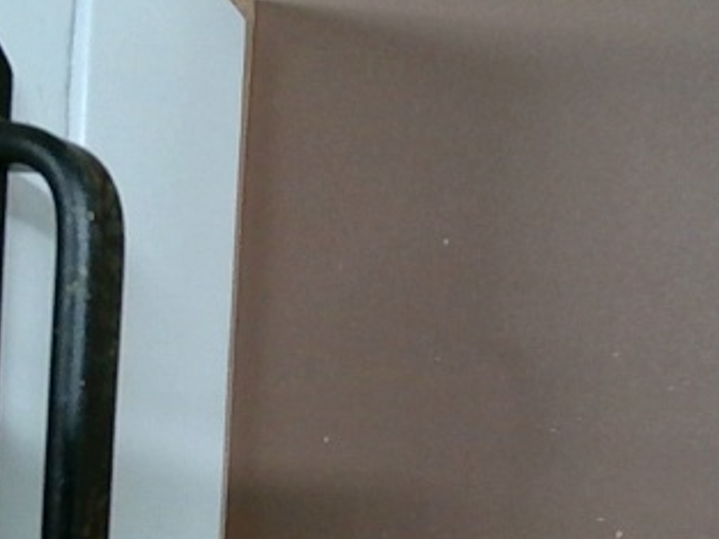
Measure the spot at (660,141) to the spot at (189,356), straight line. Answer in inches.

6.3 inches

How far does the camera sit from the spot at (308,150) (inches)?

12.4 inches

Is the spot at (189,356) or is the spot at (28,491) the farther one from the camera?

The spot at (189,356)

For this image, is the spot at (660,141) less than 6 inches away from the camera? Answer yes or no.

No

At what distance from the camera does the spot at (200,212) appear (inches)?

11.0 inches

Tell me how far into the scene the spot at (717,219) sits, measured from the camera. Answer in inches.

11.1 inches

